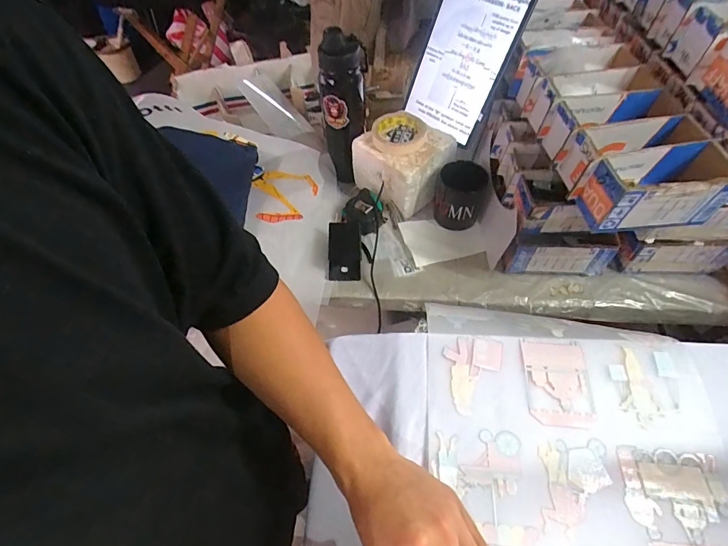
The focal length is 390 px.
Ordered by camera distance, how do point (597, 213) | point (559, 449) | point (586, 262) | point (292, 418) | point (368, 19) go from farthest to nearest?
1. point (368, 19)
2. point (586, 262)
3. point (597, 213)
4. point (559, 449)
5. point (292, 418)

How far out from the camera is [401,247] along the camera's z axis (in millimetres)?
697

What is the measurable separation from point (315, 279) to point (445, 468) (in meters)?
0.37

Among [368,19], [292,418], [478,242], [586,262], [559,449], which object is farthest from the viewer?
[368,19]

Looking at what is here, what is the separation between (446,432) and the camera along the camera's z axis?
402mm

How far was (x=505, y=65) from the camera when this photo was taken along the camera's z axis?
0.63 m

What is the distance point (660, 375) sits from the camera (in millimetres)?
424

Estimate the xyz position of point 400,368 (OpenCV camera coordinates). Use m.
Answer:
(0.041, 0.106, 0.439)

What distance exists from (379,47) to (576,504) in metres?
1.24

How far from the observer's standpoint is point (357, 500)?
319mm

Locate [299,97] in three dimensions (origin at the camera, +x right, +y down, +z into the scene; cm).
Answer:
(-14.5, -39.3, 88.3)

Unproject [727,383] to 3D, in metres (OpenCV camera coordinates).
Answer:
(0.388, 0.118, 0.421)

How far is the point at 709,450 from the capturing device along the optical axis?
38.4 centimetres

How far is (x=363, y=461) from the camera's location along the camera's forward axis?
33.2 centimetres

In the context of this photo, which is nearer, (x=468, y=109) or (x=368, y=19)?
(x=468, y=109)

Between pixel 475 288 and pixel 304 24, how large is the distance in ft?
7.00

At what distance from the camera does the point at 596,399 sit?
416 millimetres

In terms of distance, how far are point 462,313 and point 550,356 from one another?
120mm

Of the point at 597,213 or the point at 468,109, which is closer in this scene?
the point at 597,213

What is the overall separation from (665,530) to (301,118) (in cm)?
88.2

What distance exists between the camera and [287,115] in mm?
884

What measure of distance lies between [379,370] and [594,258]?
41.9cm

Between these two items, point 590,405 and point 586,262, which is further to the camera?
point 586,262
